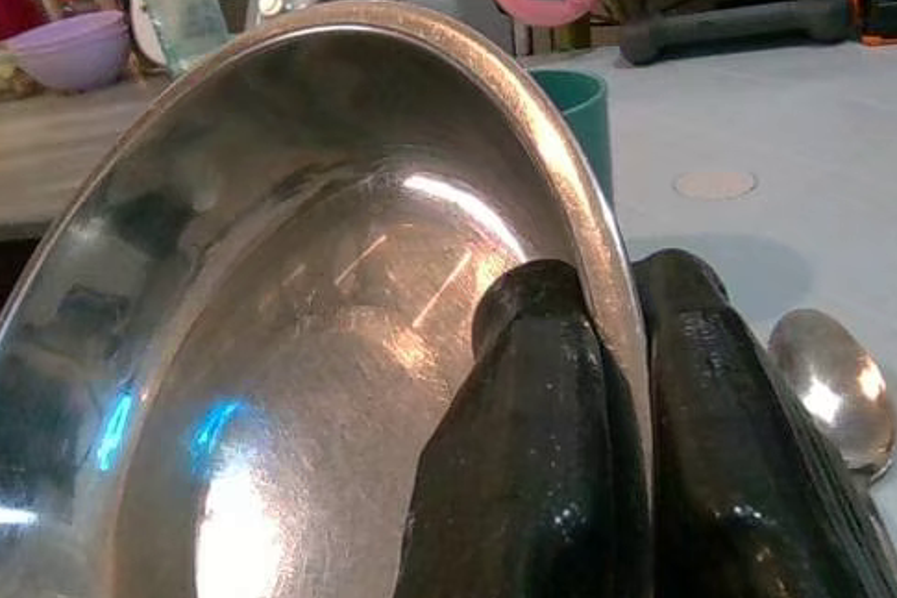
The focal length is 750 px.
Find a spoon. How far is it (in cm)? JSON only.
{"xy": [836, 387], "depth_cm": 24.3}
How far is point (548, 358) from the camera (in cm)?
6.9
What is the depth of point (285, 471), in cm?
14.8
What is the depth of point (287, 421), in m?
0.153
